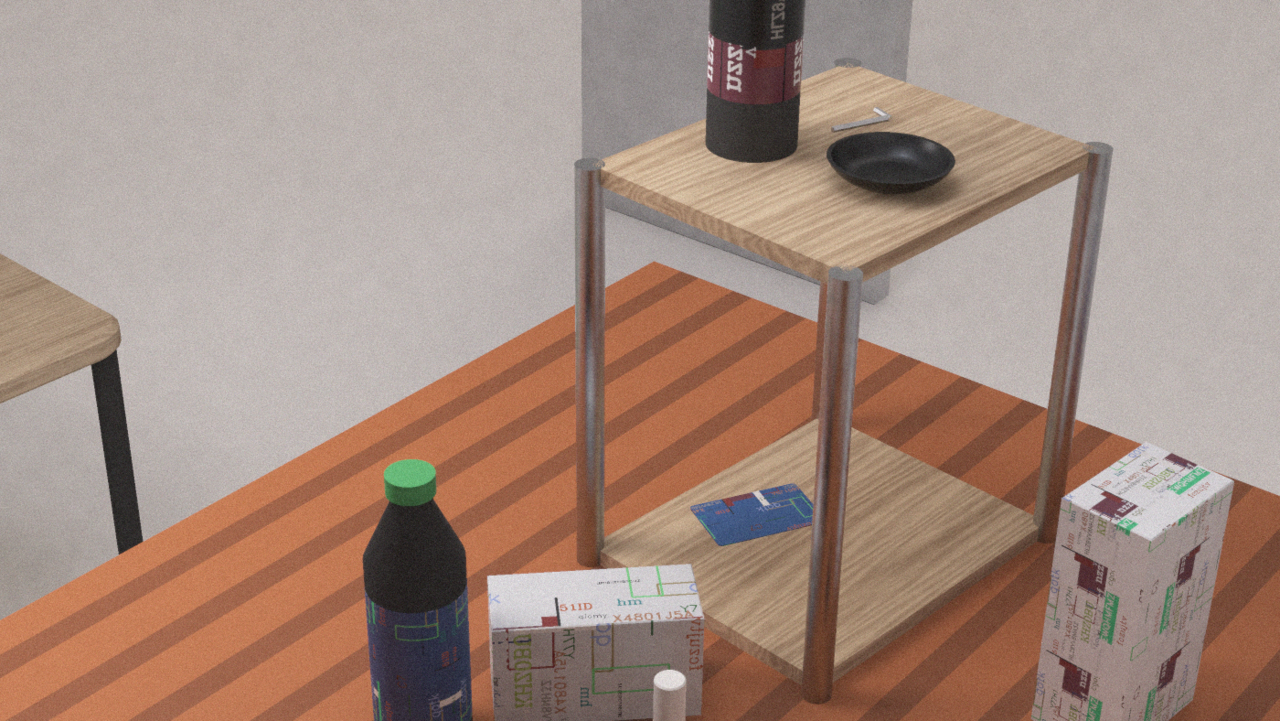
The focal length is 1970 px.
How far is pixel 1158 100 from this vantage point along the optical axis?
3.85m

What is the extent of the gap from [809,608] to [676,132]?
0.32 meters

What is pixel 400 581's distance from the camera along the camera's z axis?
1148 millimetres

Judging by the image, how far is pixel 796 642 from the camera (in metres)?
1.30

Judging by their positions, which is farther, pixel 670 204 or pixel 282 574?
pixel 282 574

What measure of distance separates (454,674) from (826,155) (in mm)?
404

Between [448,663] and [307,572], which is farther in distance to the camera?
[307,572]

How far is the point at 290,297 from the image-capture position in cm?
309.7

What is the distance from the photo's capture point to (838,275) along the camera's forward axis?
44.19 inches

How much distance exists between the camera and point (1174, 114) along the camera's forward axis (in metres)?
3.79

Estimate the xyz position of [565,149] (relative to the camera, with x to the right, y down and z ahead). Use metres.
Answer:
(-0.136, -0.385, 3.610)

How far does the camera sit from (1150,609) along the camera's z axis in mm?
1171

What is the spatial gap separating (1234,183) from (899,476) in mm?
2243

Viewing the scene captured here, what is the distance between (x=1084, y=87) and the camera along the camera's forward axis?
3903mm

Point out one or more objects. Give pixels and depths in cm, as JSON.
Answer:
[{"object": "bowl", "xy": [890, 161], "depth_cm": 125.2}, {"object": "hex key", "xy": [866, 122], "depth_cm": 131.0}]

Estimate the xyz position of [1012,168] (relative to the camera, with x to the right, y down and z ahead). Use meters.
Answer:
(0.237, -0.122, 1.254)

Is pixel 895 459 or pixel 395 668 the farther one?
pixel 895 459

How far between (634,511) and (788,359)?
26.3 centimetres
